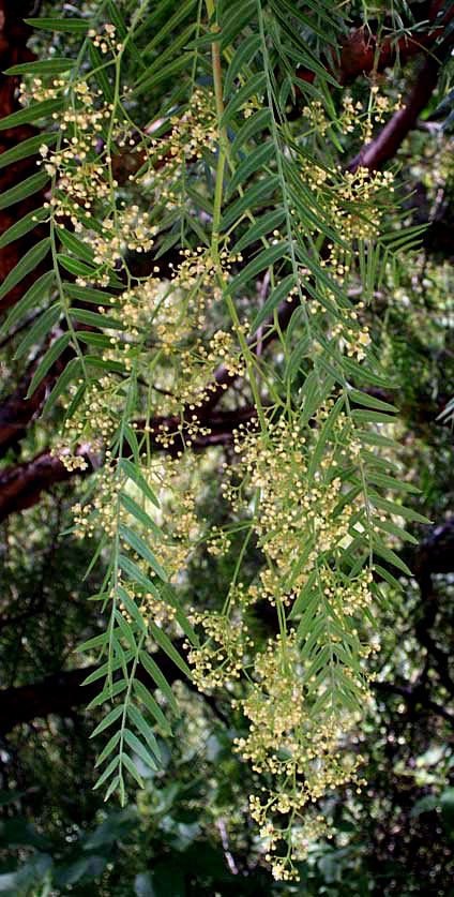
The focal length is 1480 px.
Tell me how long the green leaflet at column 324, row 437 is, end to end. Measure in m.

0.036 m

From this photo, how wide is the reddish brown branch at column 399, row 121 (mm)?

18 mm

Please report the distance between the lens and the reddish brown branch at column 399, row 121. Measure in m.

1.170 m

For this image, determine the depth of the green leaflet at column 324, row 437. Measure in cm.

58.4 cm

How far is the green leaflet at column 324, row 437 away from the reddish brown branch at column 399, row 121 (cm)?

64.5 cm

